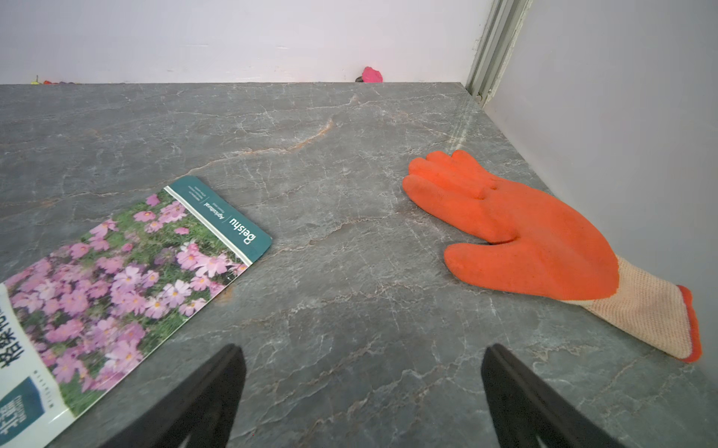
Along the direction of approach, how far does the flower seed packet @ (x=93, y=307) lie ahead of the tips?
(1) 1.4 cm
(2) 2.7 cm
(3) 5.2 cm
(3)
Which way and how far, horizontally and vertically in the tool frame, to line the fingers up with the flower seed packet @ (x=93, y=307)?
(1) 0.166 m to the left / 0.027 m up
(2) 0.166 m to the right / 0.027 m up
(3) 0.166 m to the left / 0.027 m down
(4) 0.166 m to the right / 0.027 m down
(3)
